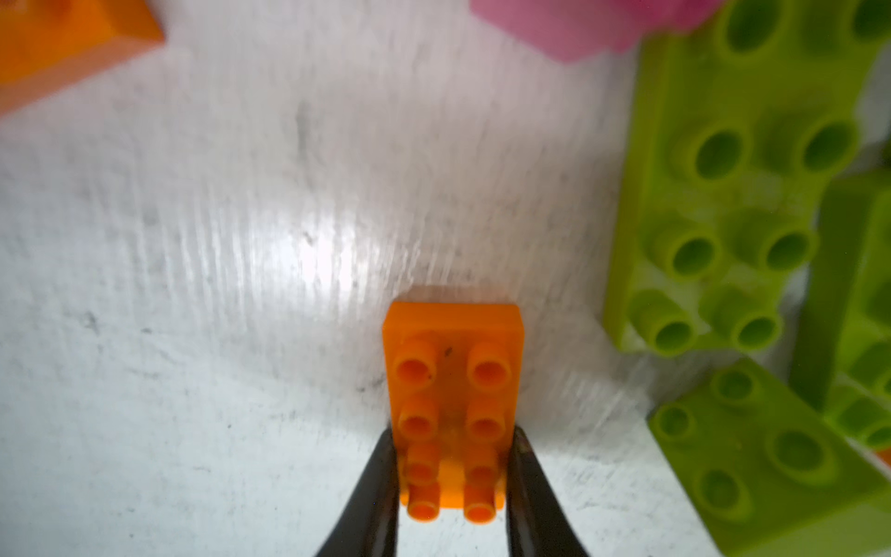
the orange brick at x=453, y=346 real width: 32 millimetres
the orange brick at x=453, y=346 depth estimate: 73 millimetres
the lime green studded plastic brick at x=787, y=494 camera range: 64 millimetres
